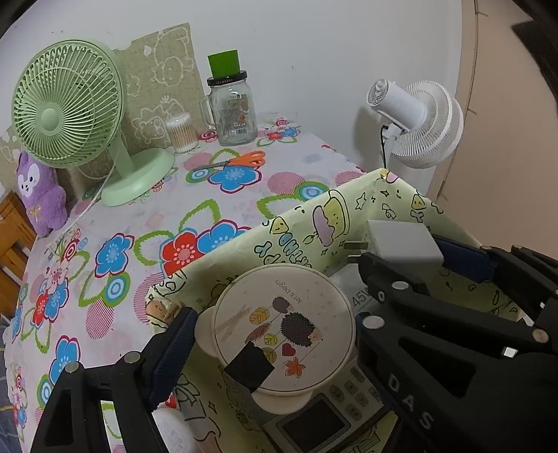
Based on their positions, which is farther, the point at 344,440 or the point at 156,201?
the point at 156,201

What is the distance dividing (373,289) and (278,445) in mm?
121

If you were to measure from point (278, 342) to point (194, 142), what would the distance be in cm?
45.8

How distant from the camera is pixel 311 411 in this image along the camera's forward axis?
0.381 feet

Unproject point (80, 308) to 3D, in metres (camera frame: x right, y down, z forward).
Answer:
(-0.264, 0.100, 0.208)

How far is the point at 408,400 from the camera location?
3.9cm

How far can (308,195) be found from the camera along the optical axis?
30.3cm

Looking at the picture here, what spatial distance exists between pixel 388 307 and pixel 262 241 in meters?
0.081

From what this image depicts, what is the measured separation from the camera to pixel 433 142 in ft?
1.551

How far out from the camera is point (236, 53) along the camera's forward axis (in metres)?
0.313

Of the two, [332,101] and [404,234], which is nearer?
[404,234]

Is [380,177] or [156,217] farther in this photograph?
[156,217]

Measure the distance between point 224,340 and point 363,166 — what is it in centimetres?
86.2

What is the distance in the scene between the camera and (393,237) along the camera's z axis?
0.423 feet

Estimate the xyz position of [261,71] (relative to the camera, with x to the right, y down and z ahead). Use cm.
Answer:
(-3.8, -37.5, 46.5)

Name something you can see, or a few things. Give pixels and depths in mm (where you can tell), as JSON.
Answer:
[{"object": "round cream compact mirror", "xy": [283, 326]}, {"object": "green desk fan", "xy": [72, 111]}, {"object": "glass jar", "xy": [234, 107]}, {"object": "yellow cartoon-print box", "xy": [302, 228], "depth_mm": 150}, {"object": "white remote control", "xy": [320, 423], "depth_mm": 109}, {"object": "floral tablecloth", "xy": [128, 220], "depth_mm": 313}]

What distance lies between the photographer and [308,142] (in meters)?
0.407

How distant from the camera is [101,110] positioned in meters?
0.213
